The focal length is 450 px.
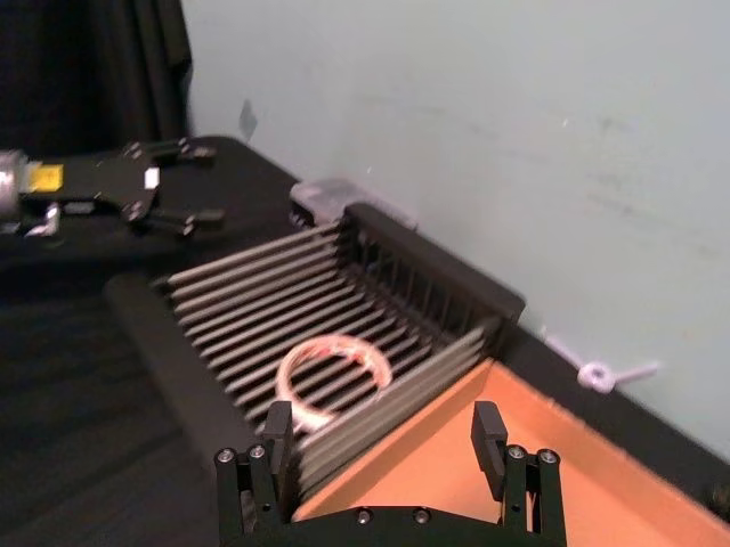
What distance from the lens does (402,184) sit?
554 millimetres

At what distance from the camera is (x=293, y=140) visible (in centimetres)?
71.4

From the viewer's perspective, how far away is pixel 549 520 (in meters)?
0.138

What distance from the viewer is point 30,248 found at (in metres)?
0.520

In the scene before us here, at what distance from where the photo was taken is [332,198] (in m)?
0.571

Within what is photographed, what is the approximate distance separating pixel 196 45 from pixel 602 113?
82.2 centimetres

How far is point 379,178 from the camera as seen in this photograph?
1.920 feet

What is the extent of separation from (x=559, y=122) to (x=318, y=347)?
280mm

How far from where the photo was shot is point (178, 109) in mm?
968

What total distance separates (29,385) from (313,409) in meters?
0.235

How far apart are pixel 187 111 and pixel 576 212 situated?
0.949 m

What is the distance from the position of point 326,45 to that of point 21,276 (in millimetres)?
450

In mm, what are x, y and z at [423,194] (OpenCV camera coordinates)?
(66, -101, 529)

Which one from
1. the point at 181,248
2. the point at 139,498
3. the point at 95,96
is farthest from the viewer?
the point at 95,96

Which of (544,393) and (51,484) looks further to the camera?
(544,393)

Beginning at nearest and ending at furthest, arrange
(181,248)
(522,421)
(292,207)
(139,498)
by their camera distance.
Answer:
(139,498) < (522,421) < (181,248) < (292,207)

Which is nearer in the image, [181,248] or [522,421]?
[522,421]

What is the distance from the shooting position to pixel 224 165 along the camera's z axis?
754 mm

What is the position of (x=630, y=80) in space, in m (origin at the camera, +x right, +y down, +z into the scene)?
(0.190, -0.145, 0.322)

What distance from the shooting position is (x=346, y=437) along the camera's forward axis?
0.913ft

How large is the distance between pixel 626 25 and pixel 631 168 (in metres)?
0.100

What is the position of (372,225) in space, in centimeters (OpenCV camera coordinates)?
(0.5, -5.5, 44.9)
